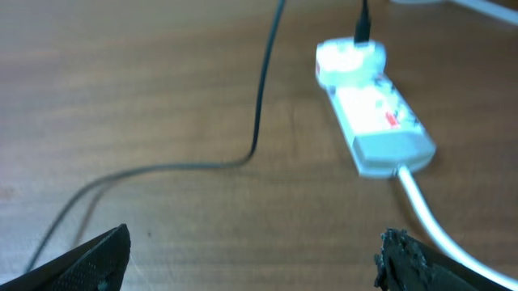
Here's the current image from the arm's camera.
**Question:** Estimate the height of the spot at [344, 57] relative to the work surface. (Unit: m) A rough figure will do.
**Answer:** It's 0.05m up.

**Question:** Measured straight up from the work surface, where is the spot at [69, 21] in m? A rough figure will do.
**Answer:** Its height is 0.04m.

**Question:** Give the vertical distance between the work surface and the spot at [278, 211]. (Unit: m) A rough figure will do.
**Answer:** It's 0.00m up.

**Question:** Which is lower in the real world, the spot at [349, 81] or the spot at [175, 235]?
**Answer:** The spot at [175, 235] is lower.

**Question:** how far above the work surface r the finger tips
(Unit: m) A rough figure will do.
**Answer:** The drop is 0.10m.

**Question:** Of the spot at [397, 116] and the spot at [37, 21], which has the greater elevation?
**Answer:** The spot at [37, 21] is higher.

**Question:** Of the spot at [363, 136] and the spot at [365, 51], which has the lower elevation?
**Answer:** It's the spot at [363, 136].

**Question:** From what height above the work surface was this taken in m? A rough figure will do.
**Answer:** It's 0.19m up.

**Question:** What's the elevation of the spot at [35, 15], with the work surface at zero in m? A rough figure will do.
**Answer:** Its height is 0.06m.

